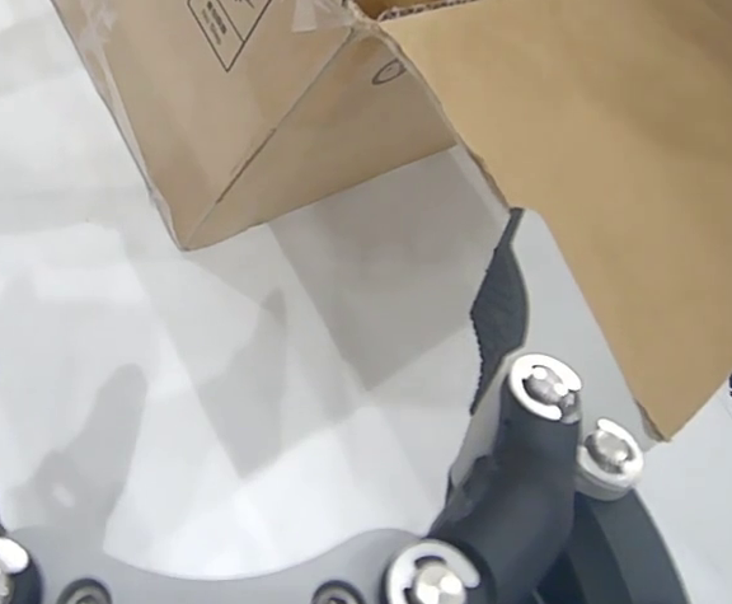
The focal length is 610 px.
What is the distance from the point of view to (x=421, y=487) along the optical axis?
31.0cm

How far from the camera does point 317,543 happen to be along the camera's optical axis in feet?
0.900

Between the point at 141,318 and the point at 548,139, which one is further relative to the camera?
the point at 141,318

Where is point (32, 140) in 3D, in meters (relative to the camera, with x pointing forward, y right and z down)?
(0.251, -0.153, -0.073)

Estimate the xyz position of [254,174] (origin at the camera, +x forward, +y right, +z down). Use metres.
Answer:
(0.230, -0.041, -0.048)

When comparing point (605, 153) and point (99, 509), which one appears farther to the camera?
point (99, 509)

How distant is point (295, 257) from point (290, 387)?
0.065 metres

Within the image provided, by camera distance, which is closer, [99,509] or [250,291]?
[99,509]

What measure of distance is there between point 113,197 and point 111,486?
0.411 feet

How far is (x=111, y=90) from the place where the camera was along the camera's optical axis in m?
0.266

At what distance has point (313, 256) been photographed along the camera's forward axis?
1.041ft

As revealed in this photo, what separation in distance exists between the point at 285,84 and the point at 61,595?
158 millimetres

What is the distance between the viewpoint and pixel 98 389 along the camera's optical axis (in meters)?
0.240

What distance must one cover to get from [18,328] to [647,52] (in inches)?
10.00

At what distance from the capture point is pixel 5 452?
0.215 meters

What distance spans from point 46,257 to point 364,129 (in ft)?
0.482

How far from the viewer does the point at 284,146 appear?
0.218 meters

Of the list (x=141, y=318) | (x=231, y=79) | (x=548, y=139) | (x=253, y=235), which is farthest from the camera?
(x=253, y=235)

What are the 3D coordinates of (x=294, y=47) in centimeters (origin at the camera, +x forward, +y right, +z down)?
(17.5, -1.9, -7.6)

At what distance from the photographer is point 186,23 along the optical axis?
20.5cm

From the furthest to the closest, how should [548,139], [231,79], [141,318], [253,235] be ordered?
1. [253,235]
2. [141,318]
3. [231,79]
4. [548,139]

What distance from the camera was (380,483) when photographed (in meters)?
0.300

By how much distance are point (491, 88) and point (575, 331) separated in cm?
8.8
